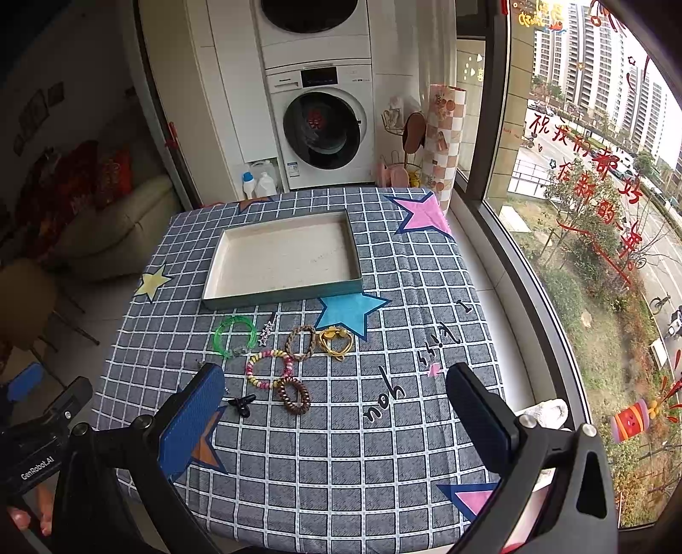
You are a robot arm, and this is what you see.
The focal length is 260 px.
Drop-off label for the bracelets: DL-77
is the camera less than 90 inches away from the spot at pixel <250, 196>
Answer in JSON. -> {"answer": true}
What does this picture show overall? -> Two dark robot gripper arms reach over a cloth-covered table holding a shallow tray and some small ring-shaped accessories, in a room beside a large window.
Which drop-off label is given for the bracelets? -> The drop-off label for the bracelets is DL-77.
Distance from the shallow grey tray located at <281, 295> to the spot at pixel <333, 135>? I need it in inches. Answer in JSON. -> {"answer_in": 47.5}
how far apart the spot at pixel <238, 431> and the small black clip located at <241, 404>
I need it in inches. Answer in JSON. -> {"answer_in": 1.7}
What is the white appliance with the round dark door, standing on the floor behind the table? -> A washing machine
Work out how far the shallow grey tray located at <281, 295> is from the camera's viewpoint. I need it in inches. Answer in JSON. -> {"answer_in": 17.4}
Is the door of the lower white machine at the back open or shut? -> Shut
